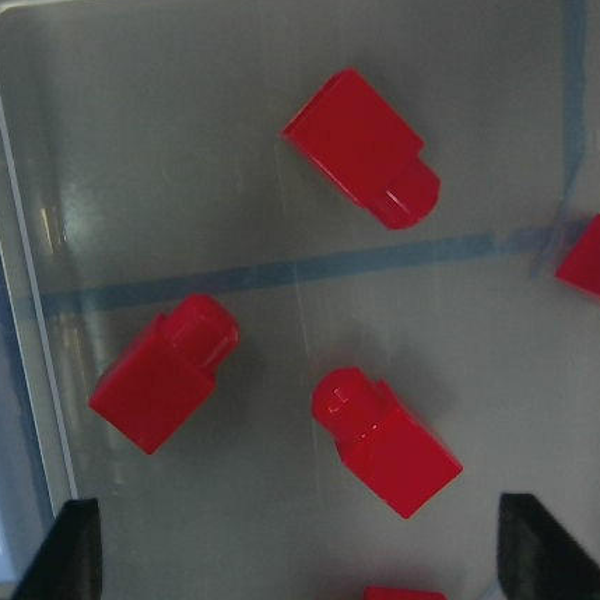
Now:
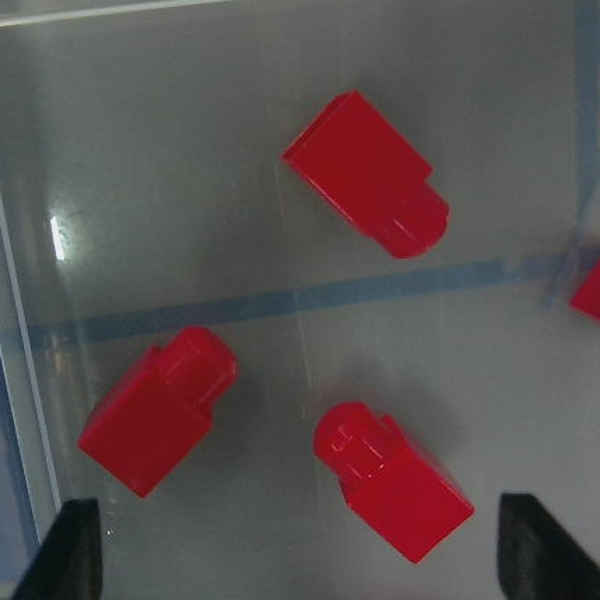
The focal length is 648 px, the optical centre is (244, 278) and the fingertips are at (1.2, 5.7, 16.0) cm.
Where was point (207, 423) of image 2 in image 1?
[211, 384]
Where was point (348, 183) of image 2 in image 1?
[345, 157]
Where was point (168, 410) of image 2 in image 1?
[174, 372]
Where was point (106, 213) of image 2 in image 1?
[115, 186]
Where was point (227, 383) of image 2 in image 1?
[229, 348]
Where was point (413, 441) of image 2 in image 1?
[405, 404]
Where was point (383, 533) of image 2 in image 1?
[377, 490]
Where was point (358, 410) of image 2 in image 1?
[354, 375]
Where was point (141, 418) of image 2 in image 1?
[149, 380]
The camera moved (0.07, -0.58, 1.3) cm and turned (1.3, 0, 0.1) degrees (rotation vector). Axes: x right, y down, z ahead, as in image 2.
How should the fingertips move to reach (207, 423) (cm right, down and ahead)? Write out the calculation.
Same point in image 1: (211, 384)
Lens distortion: small
Without the rotation = (211, 384) rotated by (-1.3, 0, -0.1) degrees = (211, 399)
Shift in y = 399 - 423 = -24 px
Pixels from centre = 399 - 278 = 121 px
Depth = (focal length * move down - pixels from centre * move ahead) / shift = (648 * (-0.58) - 121 * 1.3) / (-24) = (-375.84 - 157.3) / (-24) = -533.14 / (-24) = 22.2 cm
Right of the camera = (x - centre x) * depth / focal length = (207 - 244) * 22.2 / 648 = -1.3 cm
Down from the camera = (y - centre y) * depth / focal length = (423 - 278) * 22.2 / 648 = 5.0 cm
Offset = (right, down, depth) - fingertips = (-1.3, 5.0, 22.2) - (1.2, 5.7, 16.0) = (-2.5, -0.7, 6.2) cm
Between the fingers? no
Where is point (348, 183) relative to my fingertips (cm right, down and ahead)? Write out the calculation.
Same point in image 1: (345, 157)
Lens distortion: small
Without the rotation = (345, 157) rotated by (-1.3, 0, -0.1) degrees = (344, 172)
Shift in y = 172 - 183 = -11 px
Pixels from centre = 172 - 278 = -106 px
Depth = (focal length * move down - pixels from centre * move ahead) / shift = (648 * (-0.58) - (-106) * 1.3) / (-11) = (-375.84 - (-137.8)) / (-11) = -238.04 / (-11) = 21.6 cm
Right of the camera = (x - centre x) * depth / focal length = (348 - 244) * 21.6 / 648 = 3.5 cm
Down from the camera = (y - centre y) * depth / focal length = (183 - 278) * 21.6 / 648 = -3.2 cm
Offset = (right, down, depth) - fingertips = (3.5, -3.2, 21.6) - (1.2, 5.7, 16.0) = (2.3, -8.9, 5.6) cm
Between the fingers? no
